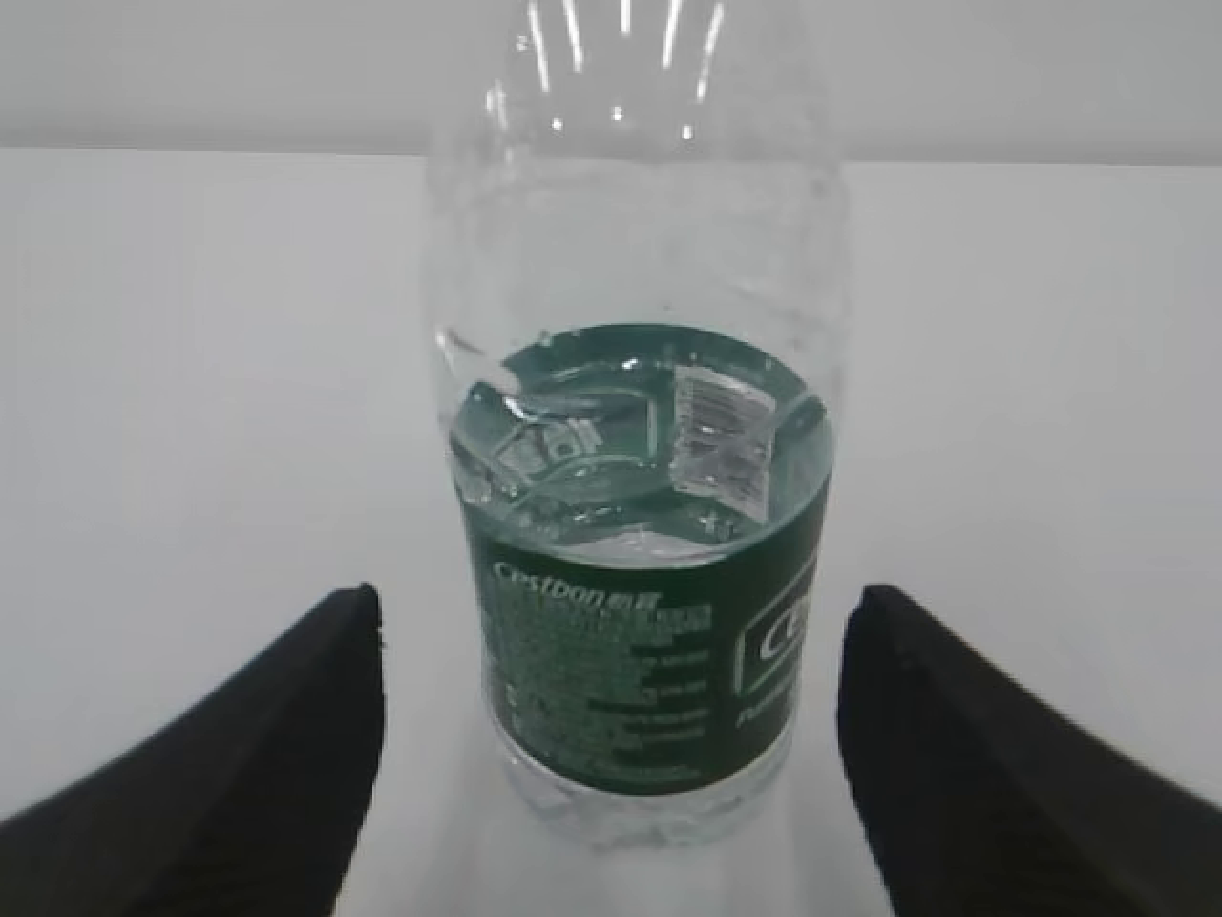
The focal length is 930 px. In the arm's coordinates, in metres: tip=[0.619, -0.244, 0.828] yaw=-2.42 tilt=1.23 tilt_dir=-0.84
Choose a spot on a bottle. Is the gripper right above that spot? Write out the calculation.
Bottle: at (640, 575)
Where the gripper would land: (605, 713)
Error right in the picture ~ 0.005 m
Error up in the picture ~ 0.005 m
Picture right, in the arm's axes = (cos(yaw), sin(yaw)) = (cos(-2.42), sin(-2.42)) = (-0.751, -0.661)
Picture up, in the arm's axes = (-sin(yaw), cos(yaw)) = (0.661, -0.751)
Move = error right * picture right + error up * picture up = 0.005 * (-0.751, -0.661) + 0.005 * (0.661, -0.751) = (0.000, -0.007) m
Target = tip + move = (0.619, -0.244) + (0.000, -0.007) = (0.619, -0.251) m
Distance to move = sqrt(0.000**2 + (-0.007)**2) = 0.007 m
Lined up (within 0.02 m)? 0.007 < 0.02, so yes
